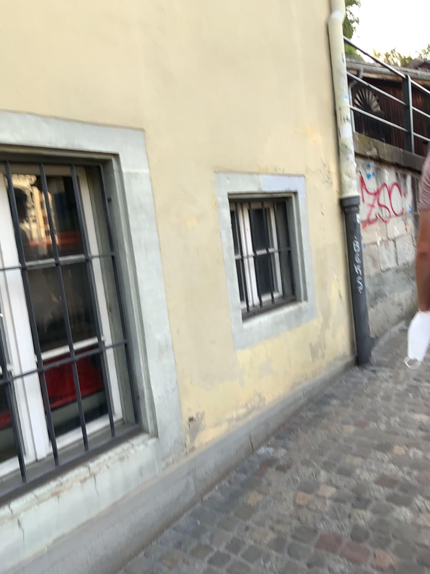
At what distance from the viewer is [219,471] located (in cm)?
259

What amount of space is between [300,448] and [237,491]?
503 mm

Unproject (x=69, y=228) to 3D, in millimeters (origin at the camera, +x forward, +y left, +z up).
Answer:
(2480, 757, 292)

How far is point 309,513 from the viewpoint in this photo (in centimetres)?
224

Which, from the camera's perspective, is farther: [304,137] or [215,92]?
[304,137]

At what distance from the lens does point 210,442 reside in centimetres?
258

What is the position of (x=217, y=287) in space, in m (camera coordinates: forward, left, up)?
(2.66, -0.01, -0.01)

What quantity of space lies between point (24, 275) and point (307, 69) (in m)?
2.57

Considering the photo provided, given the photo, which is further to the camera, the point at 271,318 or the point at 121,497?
the point at 271,318

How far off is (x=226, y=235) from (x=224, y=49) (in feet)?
3.52

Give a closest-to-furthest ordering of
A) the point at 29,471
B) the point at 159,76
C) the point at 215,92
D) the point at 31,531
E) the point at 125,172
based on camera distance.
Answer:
the point at 31,531 < the point at 29,471 < the point at 125,172 < the point at 159,76 < the point at 215,92

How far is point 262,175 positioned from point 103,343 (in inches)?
59.0

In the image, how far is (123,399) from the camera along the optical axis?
2.35 metres

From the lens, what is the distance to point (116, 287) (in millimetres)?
2283

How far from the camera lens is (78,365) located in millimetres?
2438

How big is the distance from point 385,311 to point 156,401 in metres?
3.05

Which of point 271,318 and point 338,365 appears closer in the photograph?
point 271,318

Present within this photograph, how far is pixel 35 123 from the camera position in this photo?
6.05 feet

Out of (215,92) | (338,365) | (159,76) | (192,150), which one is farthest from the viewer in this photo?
(338,365)

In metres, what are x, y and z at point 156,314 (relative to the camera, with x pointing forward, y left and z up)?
(2.32, 0.29, -0.14)

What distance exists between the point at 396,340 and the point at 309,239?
1719mm

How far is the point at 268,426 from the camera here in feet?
9.87

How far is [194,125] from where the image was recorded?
2.56 metres
